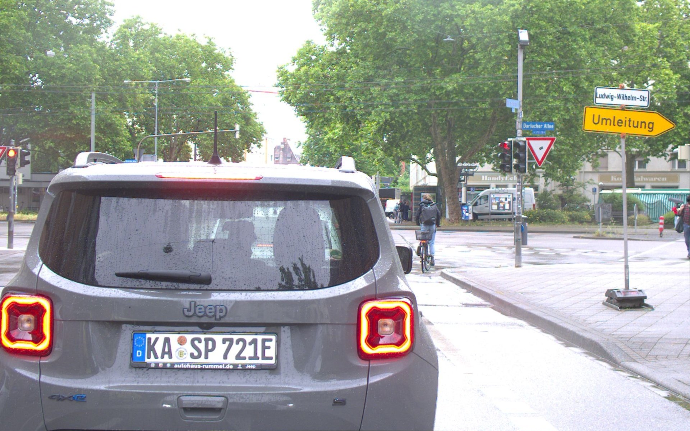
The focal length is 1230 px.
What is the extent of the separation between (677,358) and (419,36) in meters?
61.2

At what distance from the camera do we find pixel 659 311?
1608 cm

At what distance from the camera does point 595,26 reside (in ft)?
246

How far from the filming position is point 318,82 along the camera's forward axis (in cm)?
7395

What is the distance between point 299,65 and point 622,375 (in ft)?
217

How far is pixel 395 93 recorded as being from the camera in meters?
70.8

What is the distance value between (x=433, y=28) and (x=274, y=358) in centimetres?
6722

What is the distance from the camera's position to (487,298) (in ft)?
67.7

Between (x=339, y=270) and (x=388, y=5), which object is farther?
(x=388, y=5)

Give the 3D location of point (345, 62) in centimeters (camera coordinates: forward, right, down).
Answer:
(7651, 15, -920)

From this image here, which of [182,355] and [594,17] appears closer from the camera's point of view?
[182,355]

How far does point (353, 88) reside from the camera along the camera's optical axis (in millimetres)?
73537

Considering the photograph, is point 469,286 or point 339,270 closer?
point 339,270

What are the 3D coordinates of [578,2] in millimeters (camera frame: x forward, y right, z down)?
(70933, 13567, -11950)

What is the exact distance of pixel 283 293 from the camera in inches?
173

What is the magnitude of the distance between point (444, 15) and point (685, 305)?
5546 centimetres

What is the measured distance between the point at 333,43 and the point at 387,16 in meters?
7.87

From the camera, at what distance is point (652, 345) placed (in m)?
12.7

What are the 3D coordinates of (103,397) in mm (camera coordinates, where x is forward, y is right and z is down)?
(4336, -843, 650)

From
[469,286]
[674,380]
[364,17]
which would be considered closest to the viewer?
[674,380]

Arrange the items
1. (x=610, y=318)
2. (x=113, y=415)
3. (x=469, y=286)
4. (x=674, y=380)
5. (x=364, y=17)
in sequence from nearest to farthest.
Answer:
(x=113, y=415) → (x=674, y=380) → (x=610, y=318) → (x=469, y=286) → (x=364, y=17)

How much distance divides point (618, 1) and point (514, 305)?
56321mm

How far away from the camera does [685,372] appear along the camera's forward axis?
1125 cm
